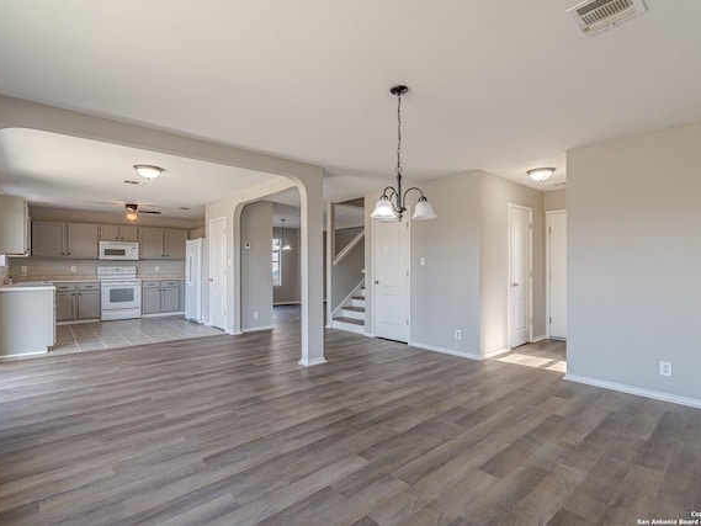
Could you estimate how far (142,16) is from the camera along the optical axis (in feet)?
6.16

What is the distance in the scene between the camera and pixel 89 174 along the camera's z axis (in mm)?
5118

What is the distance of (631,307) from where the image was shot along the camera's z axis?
363 cm

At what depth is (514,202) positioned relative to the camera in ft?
18.0

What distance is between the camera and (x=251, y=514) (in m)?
1.86

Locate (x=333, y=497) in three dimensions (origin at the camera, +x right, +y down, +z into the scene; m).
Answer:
(-0.09, 1.28, 2.01)

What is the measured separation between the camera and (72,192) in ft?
21.0

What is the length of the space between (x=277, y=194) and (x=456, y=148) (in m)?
3.16

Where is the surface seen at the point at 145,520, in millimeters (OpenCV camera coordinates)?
(-1012, 1274, 1809)

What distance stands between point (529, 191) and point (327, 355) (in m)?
4.02

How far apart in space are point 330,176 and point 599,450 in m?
4.19

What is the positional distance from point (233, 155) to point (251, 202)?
2.70 meters

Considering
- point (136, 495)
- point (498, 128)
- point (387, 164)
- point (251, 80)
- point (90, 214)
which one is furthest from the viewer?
point (90, 214)

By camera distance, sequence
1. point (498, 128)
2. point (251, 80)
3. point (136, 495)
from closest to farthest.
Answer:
point (136, 495) < point (251, 80) < point (498, 128)

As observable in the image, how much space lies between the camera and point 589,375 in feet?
12.7

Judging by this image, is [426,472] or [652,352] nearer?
[426,472]

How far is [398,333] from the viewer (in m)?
5.94

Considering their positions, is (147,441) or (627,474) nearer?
(627,474)

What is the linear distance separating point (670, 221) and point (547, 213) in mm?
2753

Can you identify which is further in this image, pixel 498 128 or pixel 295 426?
pixel 498 128

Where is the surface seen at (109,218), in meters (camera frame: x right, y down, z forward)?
(-5.90, -1.09, 8.91)

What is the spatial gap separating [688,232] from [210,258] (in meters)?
7.32

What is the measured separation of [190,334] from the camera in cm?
662
